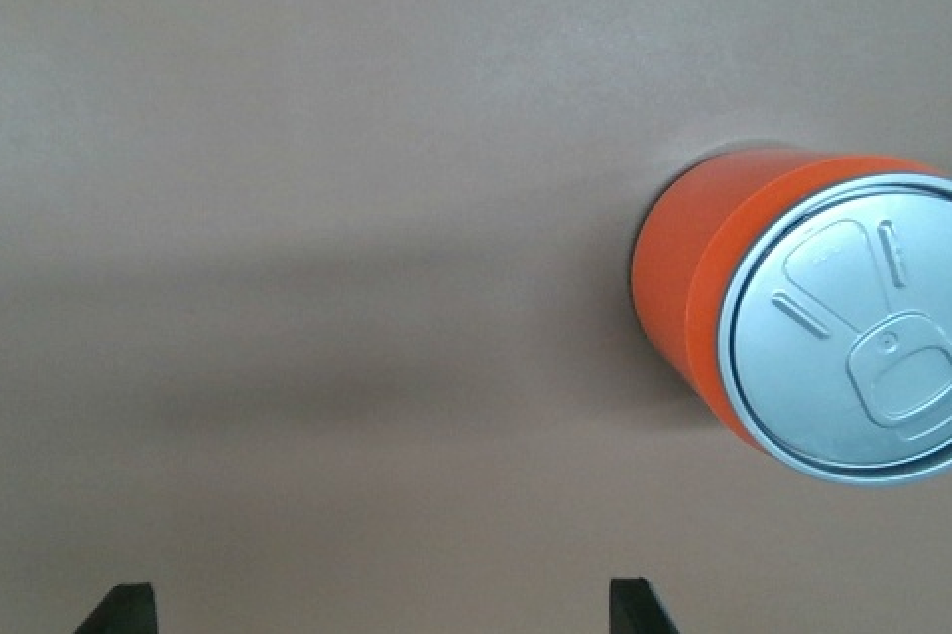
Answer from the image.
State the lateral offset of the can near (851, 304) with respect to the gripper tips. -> Right by 22.3 cm.
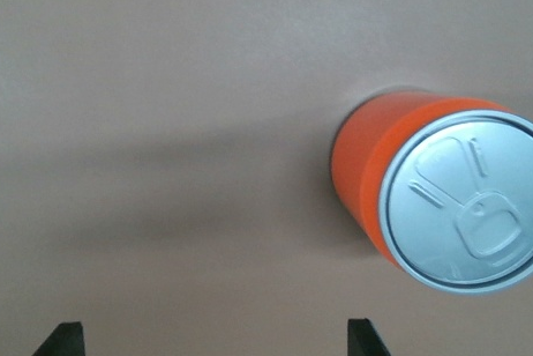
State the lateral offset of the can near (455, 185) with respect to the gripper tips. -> Right by 19.1 cm.
